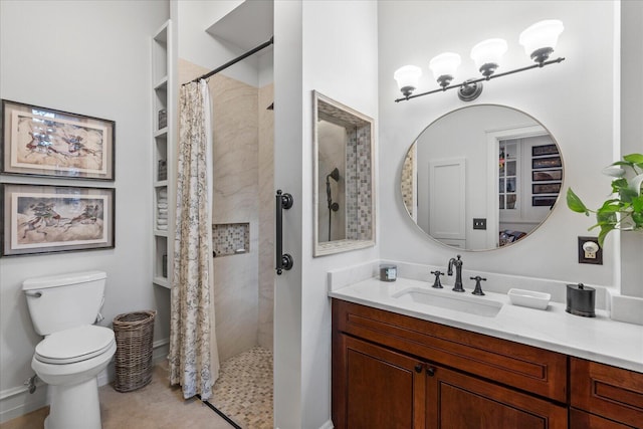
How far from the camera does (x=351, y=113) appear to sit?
1.78 metres

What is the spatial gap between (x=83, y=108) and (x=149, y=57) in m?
0.69

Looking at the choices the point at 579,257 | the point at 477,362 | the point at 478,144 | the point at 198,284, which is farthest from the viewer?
the point at 198,284

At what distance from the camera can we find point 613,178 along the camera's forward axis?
133cm

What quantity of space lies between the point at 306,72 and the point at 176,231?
1.43 metres

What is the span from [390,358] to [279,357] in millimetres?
586

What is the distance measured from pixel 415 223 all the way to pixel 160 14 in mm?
2659

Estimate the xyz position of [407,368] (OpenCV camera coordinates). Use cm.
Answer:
(39, 69, 133)

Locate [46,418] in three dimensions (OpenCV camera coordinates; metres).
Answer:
(-1.57, 1.16, 1.69)

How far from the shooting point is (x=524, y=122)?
152 cm

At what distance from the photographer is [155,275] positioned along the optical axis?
2.44 metres

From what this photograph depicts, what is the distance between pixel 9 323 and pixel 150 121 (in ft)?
5.35

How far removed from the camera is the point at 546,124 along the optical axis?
148cm

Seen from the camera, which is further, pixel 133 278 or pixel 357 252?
pixel 133 278

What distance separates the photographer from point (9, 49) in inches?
70.2

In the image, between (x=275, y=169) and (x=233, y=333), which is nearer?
(x=275, y=169)

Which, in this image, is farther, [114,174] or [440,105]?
[114,174]

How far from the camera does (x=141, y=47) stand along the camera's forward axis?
236cm

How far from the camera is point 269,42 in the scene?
5.65 ft

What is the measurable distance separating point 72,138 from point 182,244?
1.03 metres

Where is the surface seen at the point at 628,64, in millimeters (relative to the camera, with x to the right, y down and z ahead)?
(1197, -584, 1151)

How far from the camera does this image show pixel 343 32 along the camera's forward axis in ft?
5.70

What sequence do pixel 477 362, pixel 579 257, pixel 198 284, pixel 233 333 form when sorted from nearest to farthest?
pixel 477 362 < pixel 579 257 < pixel 198 284 < pixel 233 333
